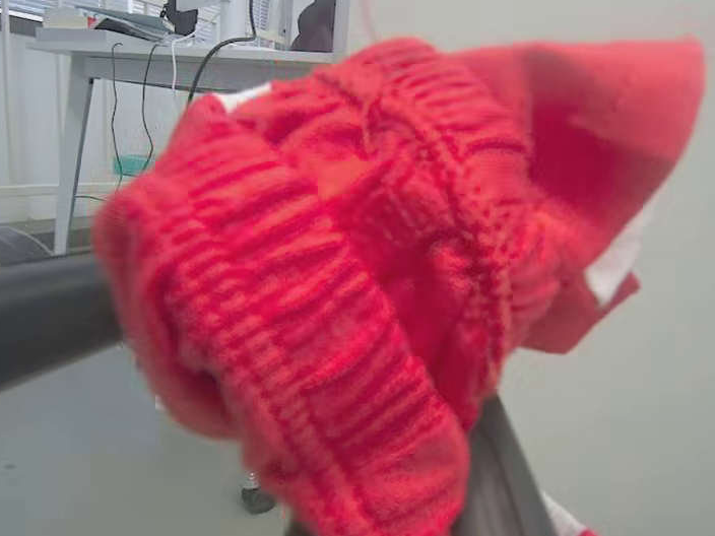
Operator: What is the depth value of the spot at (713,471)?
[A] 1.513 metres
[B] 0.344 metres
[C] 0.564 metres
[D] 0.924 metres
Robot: [C] 0.564 metres
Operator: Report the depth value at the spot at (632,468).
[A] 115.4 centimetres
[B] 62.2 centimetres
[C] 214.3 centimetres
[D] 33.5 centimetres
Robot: [B] 62.2 centimetres
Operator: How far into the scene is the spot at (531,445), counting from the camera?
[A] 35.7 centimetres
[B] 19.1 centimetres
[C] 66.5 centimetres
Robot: [C] 66.5 centimetres
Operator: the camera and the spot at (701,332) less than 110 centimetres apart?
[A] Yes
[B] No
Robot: [A] Yes
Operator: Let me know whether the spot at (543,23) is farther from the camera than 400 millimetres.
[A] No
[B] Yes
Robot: [B] Yes
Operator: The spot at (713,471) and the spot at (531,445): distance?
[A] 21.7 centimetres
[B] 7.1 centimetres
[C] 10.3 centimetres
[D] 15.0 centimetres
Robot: [A] 21.7 centimetres
